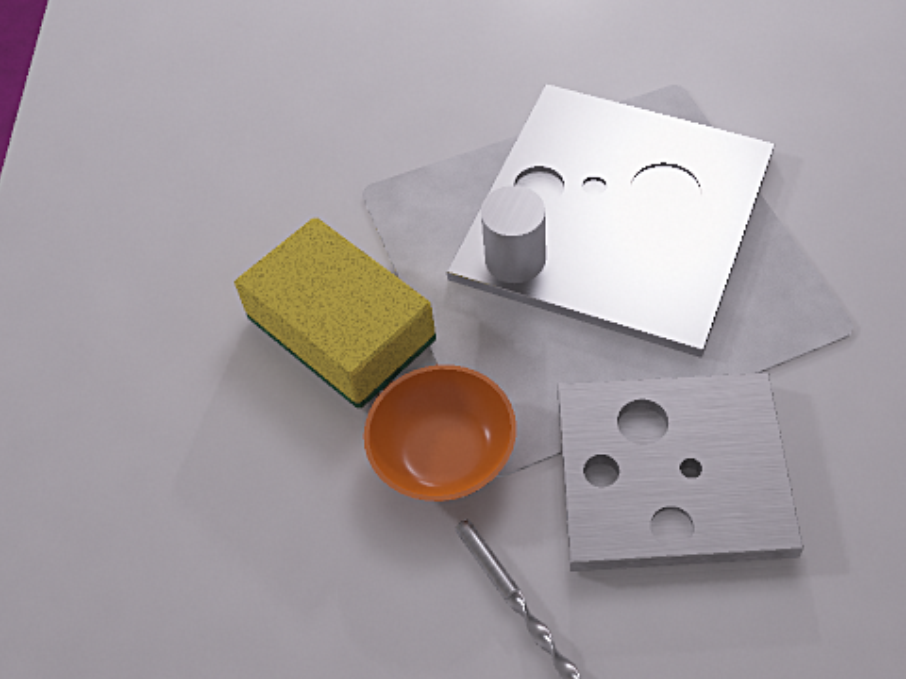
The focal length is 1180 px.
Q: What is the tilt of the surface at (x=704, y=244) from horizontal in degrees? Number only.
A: 0
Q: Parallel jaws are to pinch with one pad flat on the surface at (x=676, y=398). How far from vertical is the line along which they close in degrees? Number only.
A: 0
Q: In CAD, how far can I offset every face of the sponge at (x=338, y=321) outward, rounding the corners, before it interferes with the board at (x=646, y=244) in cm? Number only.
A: 3.6
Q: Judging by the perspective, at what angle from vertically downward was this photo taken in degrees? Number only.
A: 33
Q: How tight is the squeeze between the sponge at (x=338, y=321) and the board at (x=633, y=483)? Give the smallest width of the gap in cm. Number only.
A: 8.6
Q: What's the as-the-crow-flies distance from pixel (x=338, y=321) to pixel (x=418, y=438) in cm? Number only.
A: 8.4
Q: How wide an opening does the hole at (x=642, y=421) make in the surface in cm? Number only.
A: 3.0
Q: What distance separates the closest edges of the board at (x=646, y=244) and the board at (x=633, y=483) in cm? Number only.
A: 2.0
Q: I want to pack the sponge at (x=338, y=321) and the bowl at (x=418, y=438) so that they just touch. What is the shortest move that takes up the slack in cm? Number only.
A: 1.3
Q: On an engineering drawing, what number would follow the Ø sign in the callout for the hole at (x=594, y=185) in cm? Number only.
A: 1.7
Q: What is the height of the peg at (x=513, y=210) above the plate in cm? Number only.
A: 5.0
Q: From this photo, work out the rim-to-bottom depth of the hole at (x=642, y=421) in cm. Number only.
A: 1.0
